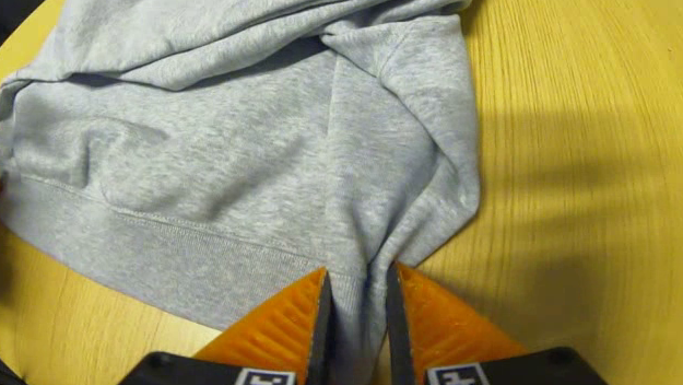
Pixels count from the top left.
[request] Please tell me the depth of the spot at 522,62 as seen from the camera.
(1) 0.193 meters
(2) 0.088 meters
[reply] (1) 0.193 meters
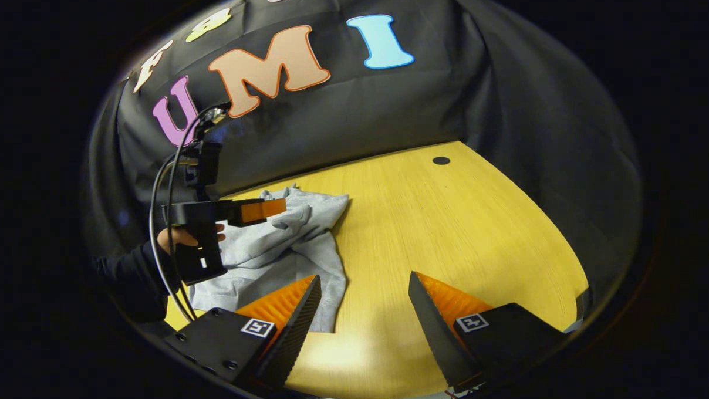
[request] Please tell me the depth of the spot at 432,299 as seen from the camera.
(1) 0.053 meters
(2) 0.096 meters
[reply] (2) 0.096 meters
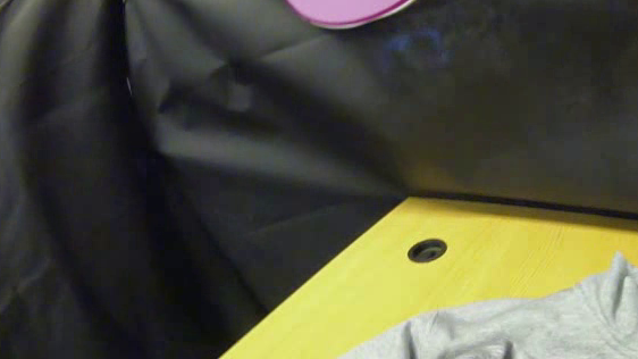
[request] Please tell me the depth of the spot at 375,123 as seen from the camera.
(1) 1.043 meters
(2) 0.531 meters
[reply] (2) 0.531 meters
